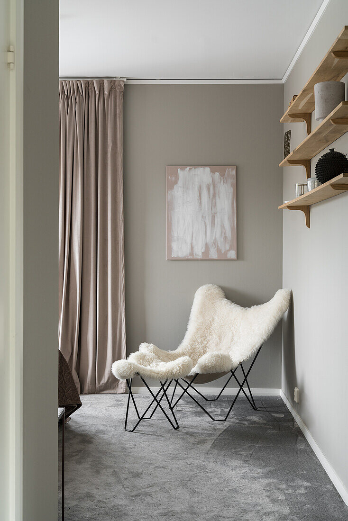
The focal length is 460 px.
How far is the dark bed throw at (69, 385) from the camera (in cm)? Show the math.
Edges: (58, 350), (78, 409)
True size ≈ 33.0 cm
Apparent size = sqrt((78 - 58)^2 + (409 - 350)^2) = 62 px
Depth = focal length * true size / apparent size = 460 * 33.0 / 62 = 244.8 cm
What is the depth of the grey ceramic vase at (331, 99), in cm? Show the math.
Edges: (320, 82), (320, 122)
True size ≈ 20.3 cm
Apparent size = 122 - 82 = 40 px
Depth = focal length * true size / apparent size = 460 * 20.3 / 40 = 233.4 cm
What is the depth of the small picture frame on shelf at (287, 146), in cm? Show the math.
Edges: (287, 130), (286, 157)
True size ≈ 21.8 cm
Apparent size = sqrt((287 - 286)^2 + (157 - 130)^2) = 27 px
Depth = focal length * true size / apparent size = 460 * 21.8 / 27 = 371.4 cm
